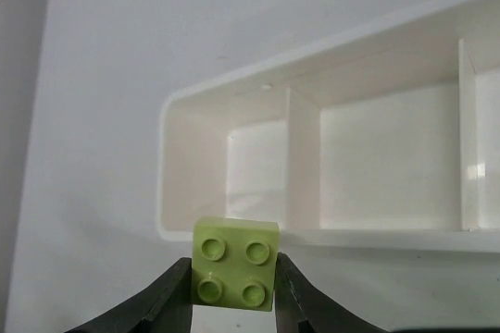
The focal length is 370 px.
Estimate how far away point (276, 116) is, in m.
0.256
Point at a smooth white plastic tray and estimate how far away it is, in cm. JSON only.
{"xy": [394, 137], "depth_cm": 20.6}
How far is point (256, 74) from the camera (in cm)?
21.3
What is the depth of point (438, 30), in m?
0.158
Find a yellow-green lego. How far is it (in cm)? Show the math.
Pixel: (236, 251)
Opposite edges: (193, 259), (275, 267)
Apparent size = √((275 - 193)² + (267 - 259)²) = 82 px
Physical size ≈ 3.0 cm
Distance = focal length × physical size / apparent size = 370 × 3.0 / 82 = 13.5 cm
